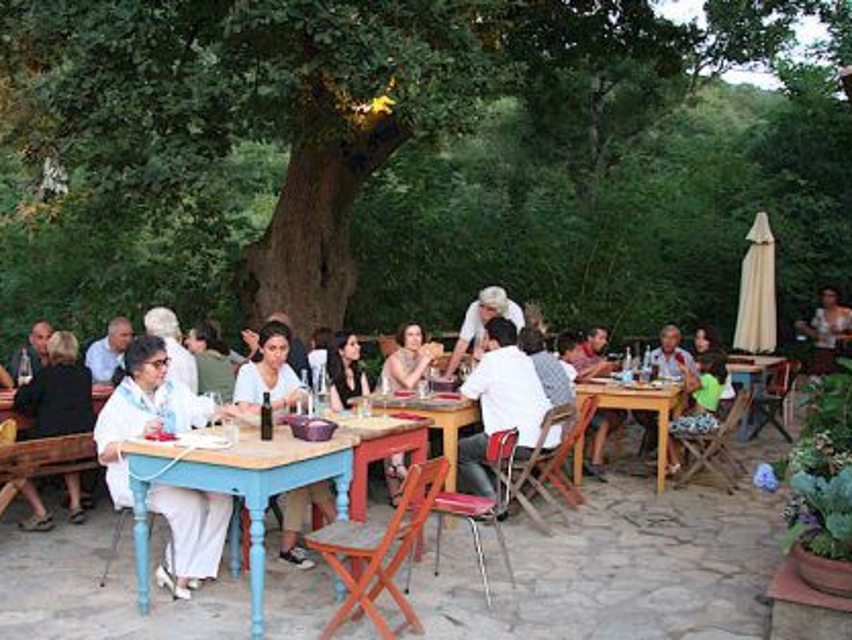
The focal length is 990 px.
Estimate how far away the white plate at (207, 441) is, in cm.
502.3
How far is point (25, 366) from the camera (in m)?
8.164
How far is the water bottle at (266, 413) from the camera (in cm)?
528.9
